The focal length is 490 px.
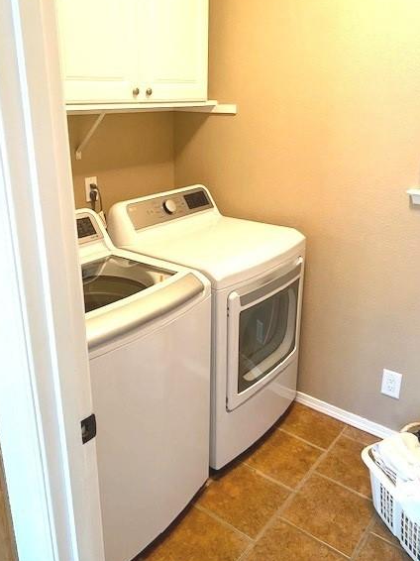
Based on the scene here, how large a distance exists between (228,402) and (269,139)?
1182 mm

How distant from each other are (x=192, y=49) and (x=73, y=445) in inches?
68.9

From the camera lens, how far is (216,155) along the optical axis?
2418 millimetres

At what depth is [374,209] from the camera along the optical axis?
2018mm

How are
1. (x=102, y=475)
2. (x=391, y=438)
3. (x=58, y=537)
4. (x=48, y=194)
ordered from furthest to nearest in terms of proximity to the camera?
(x=391, y=438)
(x=102, y=475)
(x=58, y=537)
(x=48, y=194)

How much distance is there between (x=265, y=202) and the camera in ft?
7.65

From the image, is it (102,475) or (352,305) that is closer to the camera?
(102,475)

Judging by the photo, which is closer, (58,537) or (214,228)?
(58,537)

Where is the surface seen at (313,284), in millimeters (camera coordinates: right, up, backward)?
(486, -20, -2293)

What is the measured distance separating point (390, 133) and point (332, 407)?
1306 mm

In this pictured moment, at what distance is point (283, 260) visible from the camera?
198cm

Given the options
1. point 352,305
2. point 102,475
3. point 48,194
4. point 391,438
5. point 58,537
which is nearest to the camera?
point 48,194

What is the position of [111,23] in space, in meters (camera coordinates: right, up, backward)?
(-0.34, 0.89, -1.66)

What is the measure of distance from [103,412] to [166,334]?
0.98ft

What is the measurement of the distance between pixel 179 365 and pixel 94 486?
700mm

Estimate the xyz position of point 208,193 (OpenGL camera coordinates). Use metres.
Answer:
(-0.01, 0.43, -2.42)

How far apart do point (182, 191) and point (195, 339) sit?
91 cm

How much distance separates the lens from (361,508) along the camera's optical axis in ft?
6.19

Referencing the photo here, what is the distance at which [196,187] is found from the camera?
7.79 feet

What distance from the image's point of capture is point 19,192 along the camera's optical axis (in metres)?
0.63

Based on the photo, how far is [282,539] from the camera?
1.76m

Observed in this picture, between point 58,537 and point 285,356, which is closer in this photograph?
point 58,537

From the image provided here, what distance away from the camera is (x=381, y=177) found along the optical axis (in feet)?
6.45
